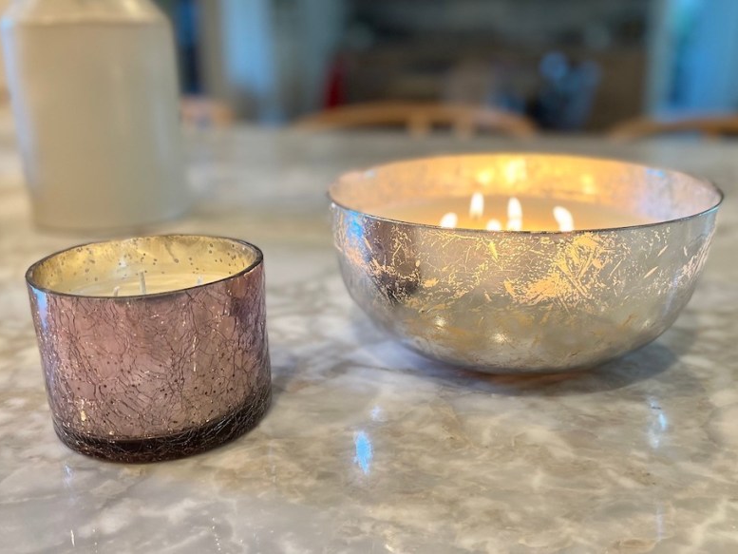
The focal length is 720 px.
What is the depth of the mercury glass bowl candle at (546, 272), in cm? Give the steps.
Edge pixels: (334, 248), (709, 248)
True size ~ 17.1 cm
Size in pixels = 709 - 334 = 375 px
Depth = focal length * true size / size in pixels = 720 * 17.1 / 375 = 32.8 cm
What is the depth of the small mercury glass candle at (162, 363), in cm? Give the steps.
Edge pixels: (36, 345), (268, 345)
True size ~ 9.8 cm
Size in pixels = 268 - 36 = 232 px
Depth = focal length * true size / size in pixels = 720 * 9.8 / 232 = 30.4 cm
